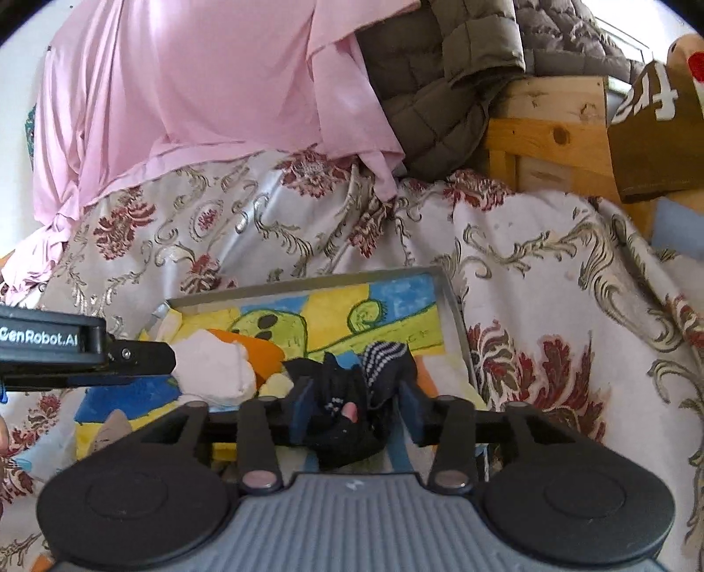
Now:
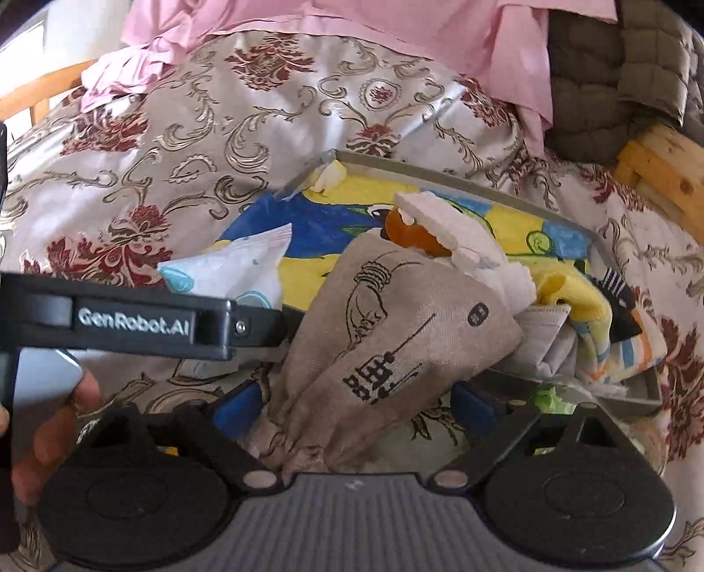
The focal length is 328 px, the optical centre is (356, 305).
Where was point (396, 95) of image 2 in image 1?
[219, 214]
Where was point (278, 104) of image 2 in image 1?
[128, 268]
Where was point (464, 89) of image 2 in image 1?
[283, 172]
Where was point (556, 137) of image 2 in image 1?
[413, 163]
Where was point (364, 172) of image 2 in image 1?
[195, 311]
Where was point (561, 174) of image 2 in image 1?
[422, 203]
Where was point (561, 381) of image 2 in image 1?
hidden
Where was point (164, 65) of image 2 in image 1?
[63, 244]
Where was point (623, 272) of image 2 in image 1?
[463, 309]
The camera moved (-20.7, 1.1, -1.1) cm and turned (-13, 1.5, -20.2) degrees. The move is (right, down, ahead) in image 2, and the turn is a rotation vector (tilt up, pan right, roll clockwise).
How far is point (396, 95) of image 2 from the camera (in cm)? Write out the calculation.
Same point in image 1: (219, 214)
Lens distortion: too large to triangulate
Depth ≈ 42.1 cm
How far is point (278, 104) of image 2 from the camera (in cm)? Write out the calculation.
Same point in image 1: (128, 268)
Lens distortion: too large to triangulate
Depth ≈ 38.7 cm
